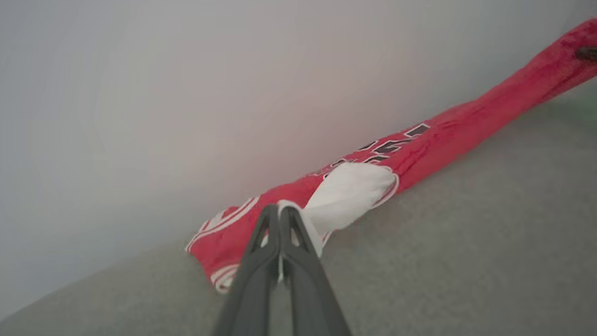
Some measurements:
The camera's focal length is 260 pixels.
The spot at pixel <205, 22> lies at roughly 267 millimeters from the camera.
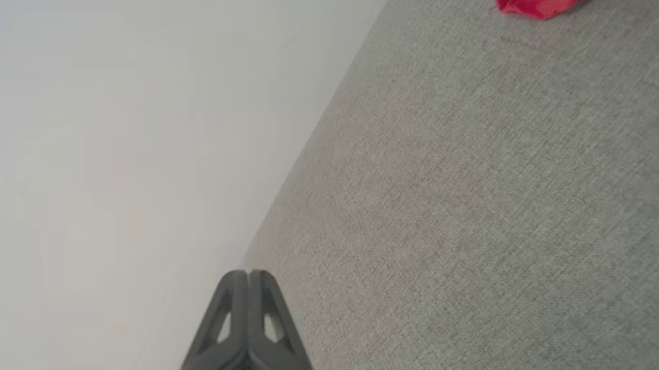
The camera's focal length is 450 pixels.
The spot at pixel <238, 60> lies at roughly 587 millimeters from the camera.
